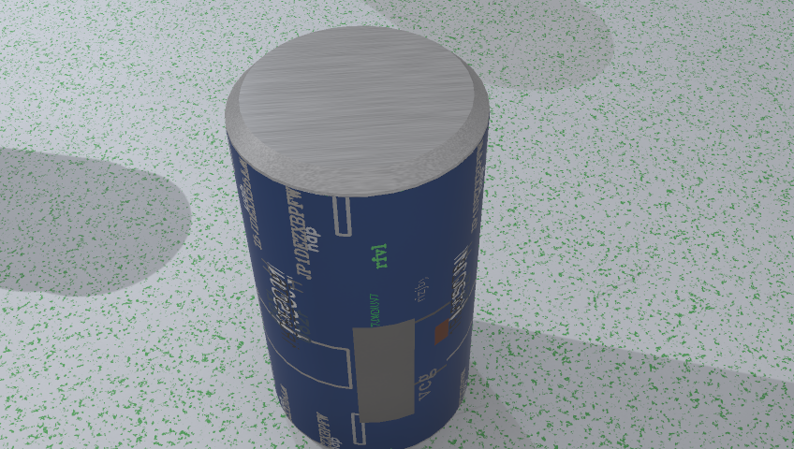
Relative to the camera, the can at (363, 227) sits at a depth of 20.4 cm.
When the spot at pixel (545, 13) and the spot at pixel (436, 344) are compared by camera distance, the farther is the spot at pixel (545, 13).
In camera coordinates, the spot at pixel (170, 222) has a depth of 35.8 cm.
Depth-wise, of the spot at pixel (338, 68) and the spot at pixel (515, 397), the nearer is the spot at pixel (338, 68).
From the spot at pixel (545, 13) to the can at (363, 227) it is 29.6 cm.
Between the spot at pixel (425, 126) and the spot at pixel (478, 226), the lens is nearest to the spot at pixel (425, 126).
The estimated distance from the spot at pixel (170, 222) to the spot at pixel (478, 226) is 16.6 cm.
